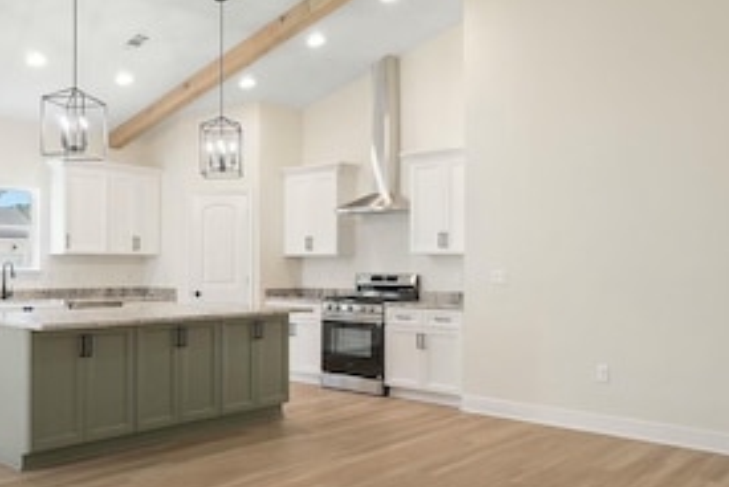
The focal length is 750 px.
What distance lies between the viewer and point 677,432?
545 centimetres

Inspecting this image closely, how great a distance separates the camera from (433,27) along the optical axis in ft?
25.1

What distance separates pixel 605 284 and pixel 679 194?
2.64 feet

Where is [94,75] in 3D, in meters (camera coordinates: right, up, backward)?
(-2.68, 1.64, -7.14)

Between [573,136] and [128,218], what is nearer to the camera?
[573,136]

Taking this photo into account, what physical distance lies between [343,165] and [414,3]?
1889 mm

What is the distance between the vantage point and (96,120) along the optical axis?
4666mm

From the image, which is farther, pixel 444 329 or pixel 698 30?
pixel 444 329

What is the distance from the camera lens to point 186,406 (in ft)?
17.5

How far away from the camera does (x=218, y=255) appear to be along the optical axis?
846 centimetres

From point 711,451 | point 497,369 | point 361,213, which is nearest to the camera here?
point 711,451

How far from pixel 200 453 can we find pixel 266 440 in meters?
0.60

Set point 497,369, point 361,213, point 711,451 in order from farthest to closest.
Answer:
point 361,213 → point 497,369 → point 711,451

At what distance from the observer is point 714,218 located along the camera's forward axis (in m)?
5.38

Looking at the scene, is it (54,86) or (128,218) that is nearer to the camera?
(54,86)

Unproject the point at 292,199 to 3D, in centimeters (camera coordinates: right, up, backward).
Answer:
(-86, 48, -850)

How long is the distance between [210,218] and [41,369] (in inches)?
166

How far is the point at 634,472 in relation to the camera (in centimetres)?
476

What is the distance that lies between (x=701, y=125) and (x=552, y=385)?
84.6 inches

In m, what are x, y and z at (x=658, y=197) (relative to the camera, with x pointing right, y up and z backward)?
(2.01, 0.31, -5.61)

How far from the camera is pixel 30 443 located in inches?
170

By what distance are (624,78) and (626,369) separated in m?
2.11

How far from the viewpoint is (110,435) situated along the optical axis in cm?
479
